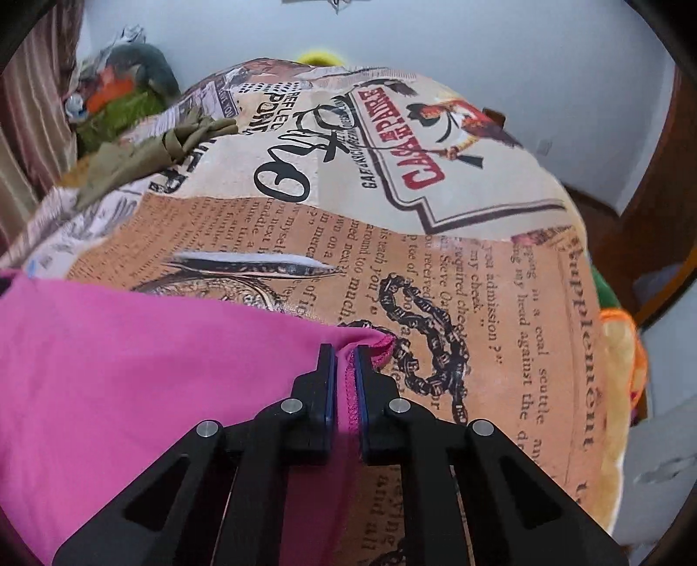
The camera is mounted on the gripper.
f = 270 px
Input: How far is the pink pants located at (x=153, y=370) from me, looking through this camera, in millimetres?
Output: about 91 mm
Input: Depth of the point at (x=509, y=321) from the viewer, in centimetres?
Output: about 13.8 cm
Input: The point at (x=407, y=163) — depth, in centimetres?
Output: about 22.7 cm
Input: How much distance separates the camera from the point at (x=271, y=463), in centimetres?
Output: about 5.5 cm
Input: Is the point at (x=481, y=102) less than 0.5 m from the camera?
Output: nope
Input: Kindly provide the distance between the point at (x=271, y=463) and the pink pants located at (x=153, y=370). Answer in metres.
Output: about 0.073 m
